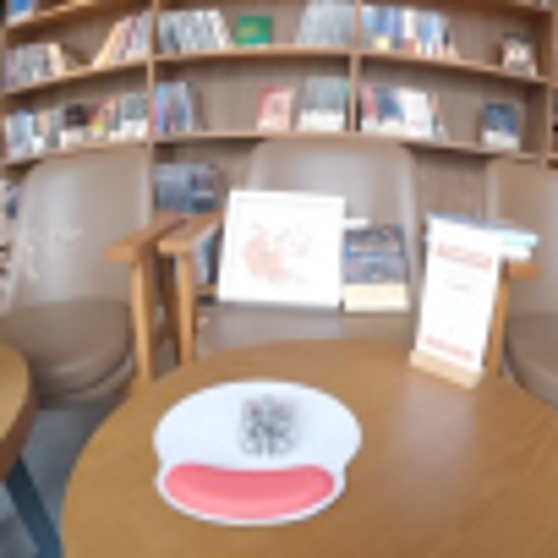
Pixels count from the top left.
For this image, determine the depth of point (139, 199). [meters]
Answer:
1.31 meters
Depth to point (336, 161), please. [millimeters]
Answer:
1287 millimeters
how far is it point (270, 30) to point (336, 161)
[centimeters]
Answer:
126 centimeters
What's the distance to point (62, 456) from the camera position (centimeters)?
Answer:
132 centimeters
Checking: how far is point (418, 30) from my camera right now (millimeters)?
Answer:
1844 millimeters
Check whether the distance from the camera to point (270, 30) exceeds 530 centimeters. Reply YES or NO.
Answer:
NO
